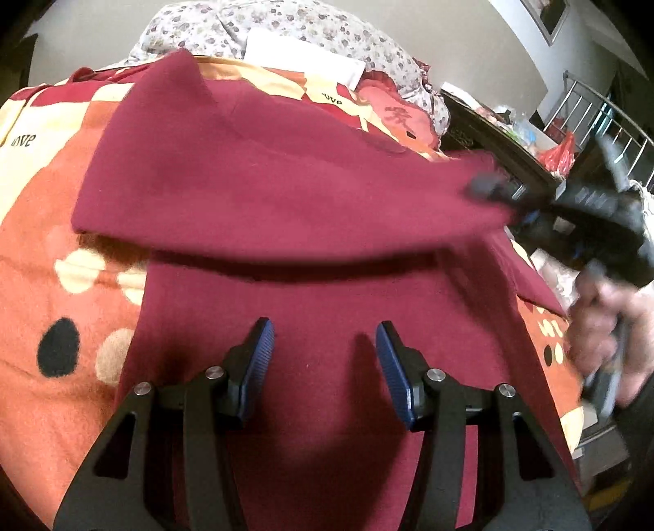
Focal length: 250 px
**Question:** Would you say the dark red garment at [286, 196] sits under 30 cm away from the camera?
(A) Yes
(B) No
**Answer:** (A) Yes

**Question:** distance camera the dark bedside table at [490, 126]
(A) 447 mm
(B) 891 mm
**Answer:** (B) 891 mm

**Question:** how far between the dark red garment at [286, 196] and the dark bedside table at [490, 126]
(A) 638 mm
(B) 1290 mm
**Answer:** (B) 1290 mm

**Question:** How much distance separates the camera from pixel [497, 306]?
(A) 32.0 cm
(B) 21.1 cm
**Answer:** (B) 21.1 cm

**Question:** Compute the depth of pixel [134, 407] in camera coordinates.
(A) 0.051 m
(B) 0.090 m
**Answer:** (A) 0.051 m

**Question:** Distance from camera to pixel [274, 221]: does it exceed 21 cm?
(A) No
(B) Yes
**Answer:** (A) No

